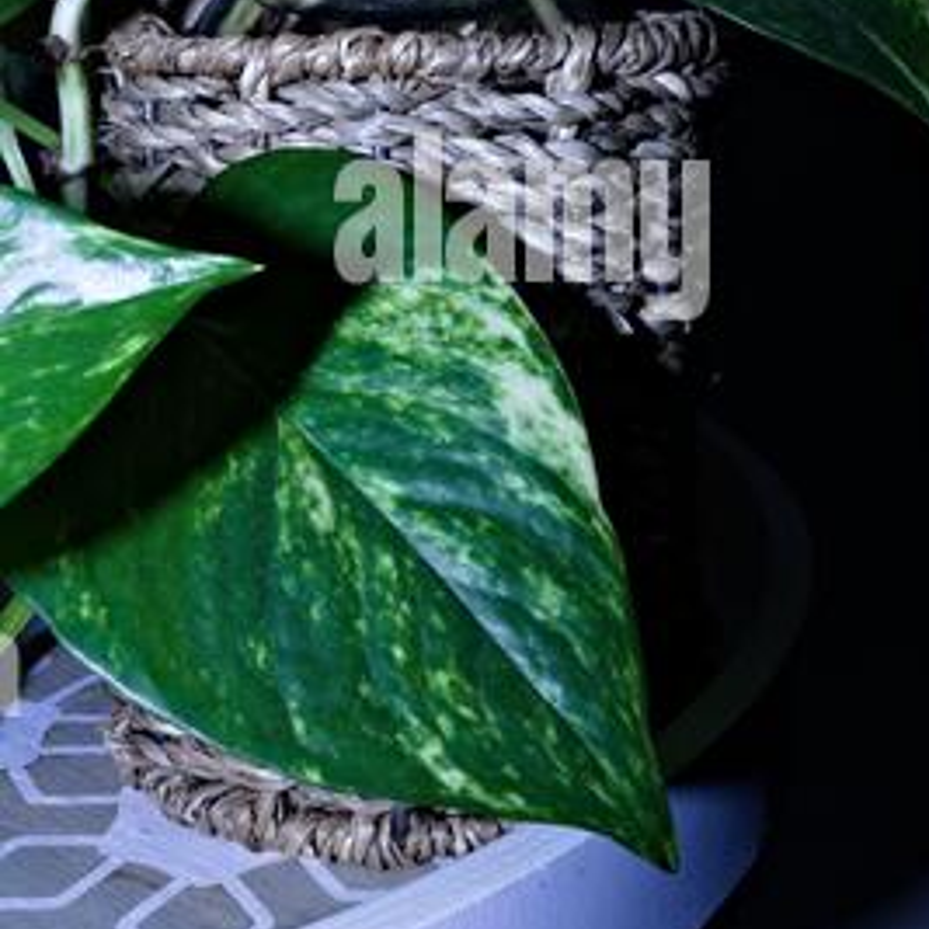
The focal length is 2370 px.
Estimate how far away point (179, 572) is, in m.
0.373
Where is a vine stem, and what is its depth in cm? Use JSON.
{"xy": [81, 8], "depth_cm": 45.1}
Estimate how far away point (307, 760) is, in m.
0.356
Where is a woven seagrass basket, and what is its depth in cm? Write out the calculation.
Location: (481, 165)
Edges: (238, 840), (461, 33)
Size in pixels = √((461 − 238)² + (840 − 33)²) = 837 px
True size ≈ 15.2 cm
Distance from the camera = focal length × true size ÷ size in pixels = 2370 × 15.2 ÷ 837 = 43.0 cm
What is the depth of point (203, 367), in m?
0.401
